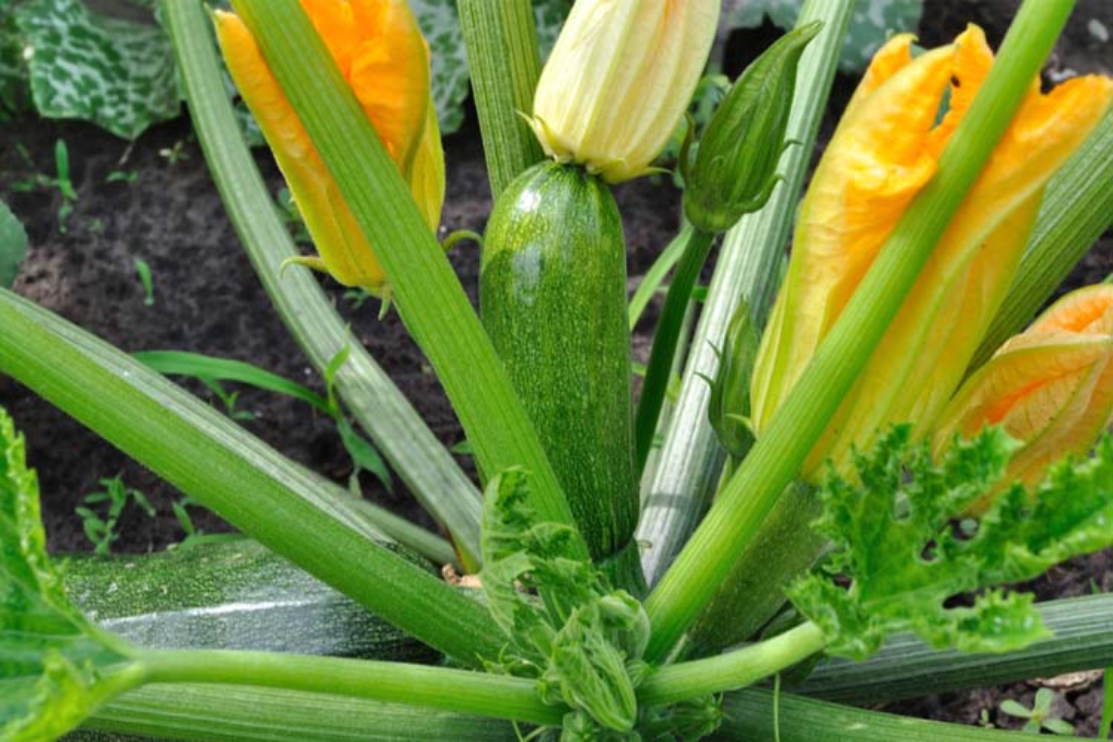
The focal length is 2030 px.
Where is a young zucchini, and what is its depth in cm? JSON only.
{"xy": [569, 337], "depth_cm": 71.2}
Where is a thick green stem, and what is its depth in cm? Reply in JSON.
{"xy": [356, 680], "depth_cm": 58.0}
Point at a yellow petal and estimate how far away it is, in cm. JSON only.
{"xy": [851, 215], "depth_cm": 63.0}
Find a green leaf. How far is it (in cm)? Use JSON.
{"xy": [566, 612], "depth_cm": 64.3}
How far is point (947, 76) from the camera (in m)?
0.615
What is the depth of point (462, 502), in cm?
87.8
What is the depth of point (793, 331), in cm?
66.4
